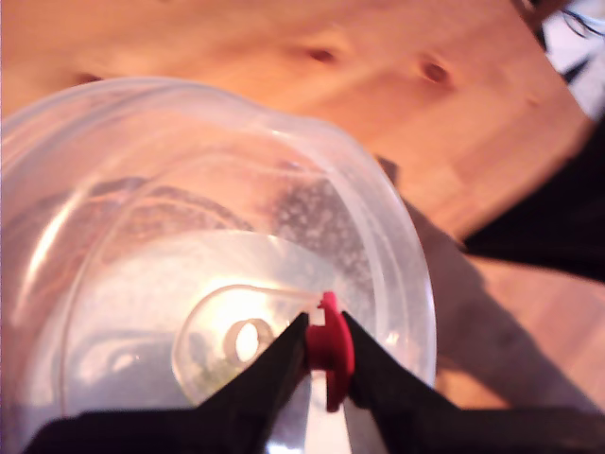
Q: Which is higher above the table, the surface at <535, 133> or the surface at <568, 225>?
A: surface at <568, 225>
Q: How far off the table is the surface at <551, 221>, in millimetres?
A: 144
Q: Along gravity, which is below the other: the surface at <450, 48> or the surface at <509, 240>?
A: surface at <450, 48>
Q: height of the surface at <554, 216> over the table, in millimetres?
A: 145
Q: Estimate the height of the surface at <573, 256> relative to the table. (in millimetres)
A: 138
